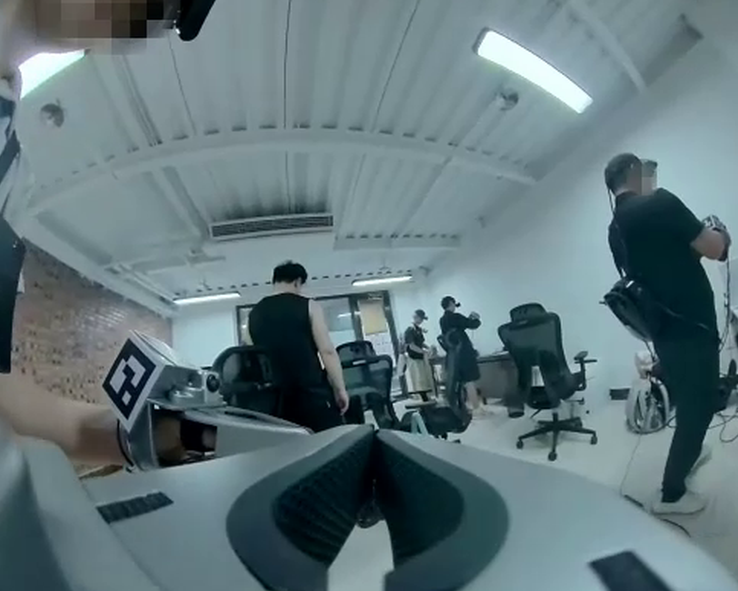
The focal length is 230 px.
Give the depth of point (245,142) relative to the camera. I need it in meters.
1.479
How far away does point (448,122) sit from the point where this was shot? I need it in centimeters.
176.8
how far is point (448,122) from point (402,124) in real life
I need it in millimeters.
421
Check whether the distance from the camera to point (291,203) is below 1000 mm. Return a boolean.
False
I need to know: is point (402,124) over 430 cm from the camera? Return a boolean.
False
